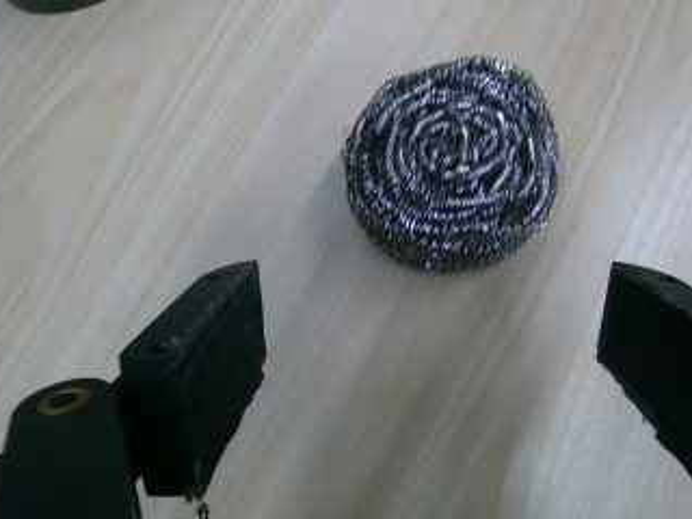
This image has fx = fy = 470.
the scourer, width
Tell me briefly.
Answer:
Close to 2.2 in.
